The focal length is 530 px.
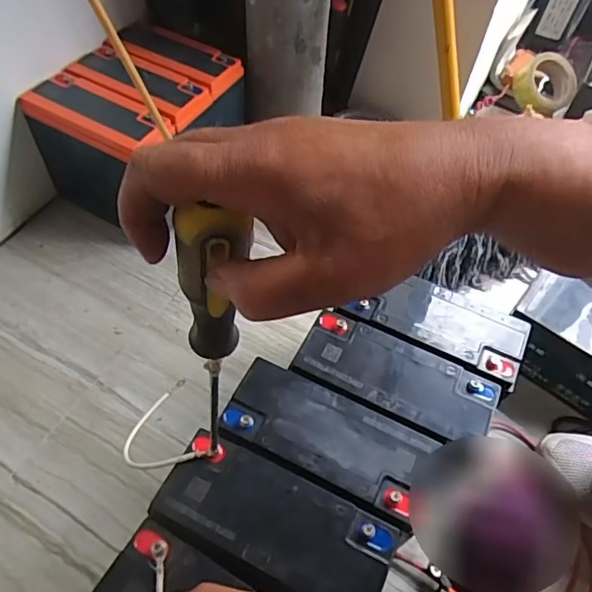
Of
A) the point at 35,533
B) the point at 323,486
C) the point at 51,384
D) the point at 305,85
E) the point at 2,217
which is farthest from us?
the point at 305,85

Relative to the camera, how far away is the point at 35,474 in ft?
1.865

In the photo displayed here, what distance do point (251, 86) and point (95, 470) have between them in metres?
0.584

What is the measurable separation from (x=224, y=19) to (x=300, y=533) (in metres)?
0.670

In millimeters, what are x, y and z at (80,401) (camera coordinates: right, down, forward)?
(-251, 123, 619)

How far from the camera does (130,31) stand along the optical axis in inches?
29.03

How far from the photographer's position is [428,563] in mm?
527

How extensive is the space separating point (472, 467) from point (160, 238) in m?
0.446

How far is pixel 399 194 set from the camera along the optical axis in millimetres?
188

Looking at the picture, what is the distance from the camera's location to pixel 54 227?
0.772 meters

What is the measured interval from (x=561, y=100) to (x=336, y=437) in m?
0.853

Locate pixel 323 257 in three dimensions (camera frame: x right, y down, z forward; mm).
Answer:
(10, -14, 191)

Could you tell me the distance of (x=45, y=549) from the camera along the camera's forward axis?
0.527 metres

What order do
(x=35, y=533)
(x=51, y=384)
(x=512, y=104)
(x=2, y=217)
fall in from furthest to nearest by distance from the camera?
(x=512, y=104) > (x=2, y=217) > (x=51, y=384) > (x=35, y=533)

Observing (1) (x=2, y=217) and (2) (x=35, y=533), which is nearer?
(2) (x=35, y=533)

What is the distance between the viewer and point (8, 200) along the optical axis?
736 mm

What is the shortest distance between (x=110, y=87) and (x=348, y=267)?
2.014ft

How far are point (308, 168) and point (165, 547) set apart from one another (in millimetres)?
306

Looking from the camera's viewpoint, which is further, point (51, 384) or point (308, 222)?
point (51, 384)

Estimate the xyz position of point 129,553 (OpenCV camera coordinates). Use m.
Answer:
(-0.117, 0.181, 0.375)

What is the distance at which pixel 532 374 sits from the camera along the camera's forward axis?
2.149 feet

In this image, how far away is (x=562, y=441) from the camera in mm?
589

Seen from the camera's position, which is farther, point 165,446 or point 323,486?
point 165,446
